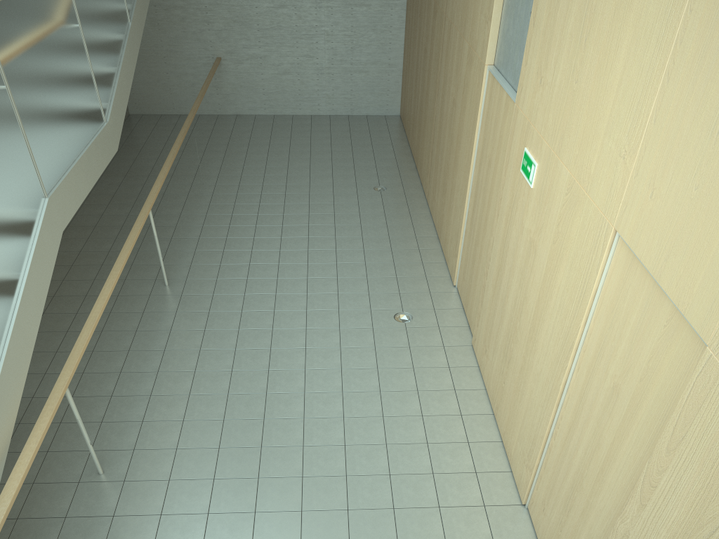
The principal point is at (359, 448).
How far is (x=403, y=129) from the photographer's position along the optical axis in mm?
9998

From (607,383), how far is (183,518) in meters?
2.81

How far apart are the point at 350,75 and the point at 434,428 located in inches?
320

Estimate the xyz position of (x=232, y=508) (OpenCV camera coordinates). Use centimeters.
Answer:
(-89, 42, 417)

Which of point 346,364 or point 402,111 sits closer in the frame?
point 346,364

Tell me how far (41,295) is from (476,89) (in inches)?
158

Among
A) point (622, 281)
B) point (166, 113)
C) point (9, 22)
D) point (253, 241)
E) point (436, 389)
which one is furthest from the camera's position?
point (166, 113)

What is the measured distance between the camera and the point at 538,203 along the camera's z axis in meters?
3.77

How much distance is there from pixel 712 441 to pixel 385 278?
4.83 meters

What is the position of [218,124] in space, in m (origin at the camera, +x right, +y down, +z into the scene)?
(-2.37, -5.43, 10.01)

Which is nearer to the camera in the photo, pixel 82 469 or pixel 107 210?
pixel 82 469

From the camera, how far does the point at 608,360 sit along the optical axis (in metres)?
2.94

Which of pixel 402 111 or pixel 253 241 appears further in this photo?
pixel 402 111

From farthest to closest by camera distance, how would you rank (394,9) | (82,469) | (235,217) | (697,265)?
(394,9)
(235,217)
(82,469)
(697,265)

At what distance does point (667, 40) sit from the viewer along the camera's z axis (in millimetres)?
2325

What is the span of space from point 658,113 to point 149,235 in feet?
20.0

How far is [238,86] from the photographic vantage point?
398 inches

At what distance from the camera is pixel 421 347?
18.3ft

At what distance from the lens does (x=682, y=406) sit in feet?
7.47

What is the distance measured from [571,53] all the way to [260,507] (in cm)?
329

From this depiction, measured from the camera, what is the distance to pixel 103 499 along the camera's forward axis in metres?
4.21

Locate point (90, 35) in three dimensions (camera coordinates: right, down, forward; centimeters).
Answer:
(-211, -324, 468)

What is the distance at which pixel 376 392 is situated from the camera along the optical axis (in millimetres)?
5097
